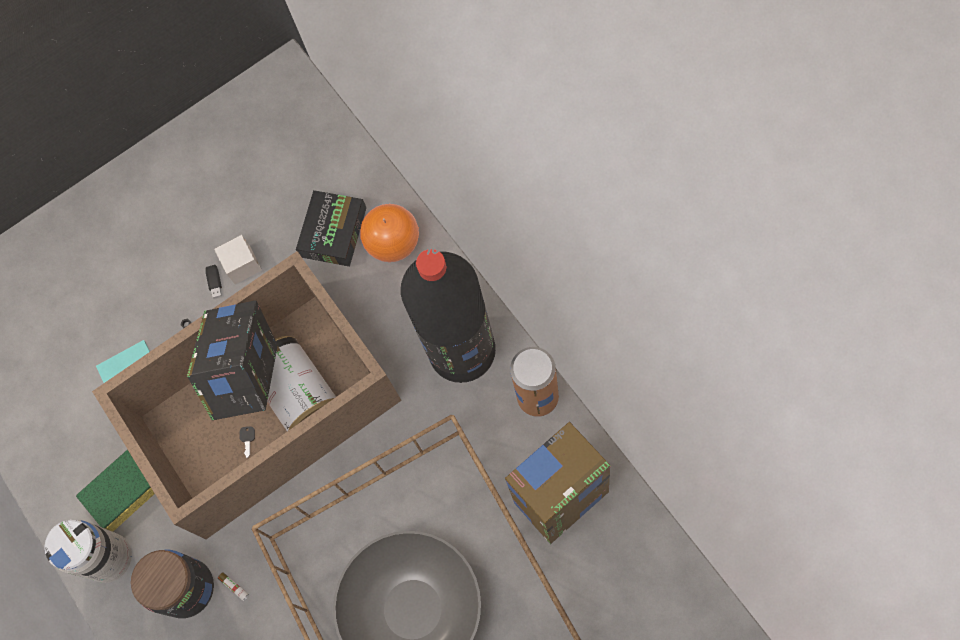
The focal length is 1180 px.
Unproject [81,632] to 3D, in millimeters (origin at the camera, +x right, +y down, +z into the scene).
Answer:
(-642, 503, 1908)

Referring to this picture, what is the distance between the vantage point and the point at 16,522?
197.0cm

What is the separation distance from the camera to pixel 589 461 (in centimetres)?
130.6

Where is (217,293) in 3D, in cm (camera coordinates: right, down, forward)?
(-35.1, -3.5, 158.5)

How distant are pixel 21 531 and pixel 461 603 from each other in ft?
3.01

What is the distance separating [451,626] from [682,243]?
3.456 ft

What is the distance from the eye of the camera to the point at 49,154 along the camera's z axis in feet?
5.19

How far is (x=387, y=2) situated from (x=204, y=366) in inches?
52.39

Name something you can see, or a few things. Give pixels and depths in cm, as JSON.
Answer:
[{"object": "jar", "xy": [172, 584], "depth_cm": 137.2}, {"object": "can", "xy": [535, 381], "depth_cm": 137.4}]

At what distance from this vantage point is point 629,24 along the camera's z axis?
2.40m

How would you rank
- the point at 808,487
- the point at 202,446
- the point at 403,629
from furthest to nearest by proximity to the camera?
the point at 808,487, the point at 202,446, the point at 403,629

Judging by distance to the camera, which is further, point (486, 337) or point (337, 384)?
point (337, 384)

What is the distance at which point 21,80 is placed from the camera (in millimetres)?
1443

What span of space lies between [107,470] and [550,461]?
57.8 cm

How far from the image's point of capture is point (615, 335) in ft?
7.19

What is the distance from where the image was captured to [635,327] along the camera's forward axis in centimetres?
219.4

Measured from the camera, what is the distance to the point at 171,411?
60.70 inches

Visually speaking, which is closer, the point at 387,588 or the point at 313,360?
the point at 387,588
